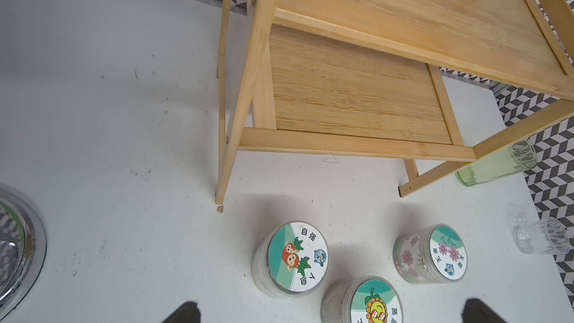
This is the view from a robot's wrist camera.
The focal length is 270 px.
The separation between the fingertips and the lid at (296, 245) measures 9.2 inches.
Along where the gripper points, the separation between its tips and the pink-flower-lidded jar at (429, 252) is 9.4 inches.
From the hand's current position, the pink-flower-lidded jar at (429, 252) is to the right.
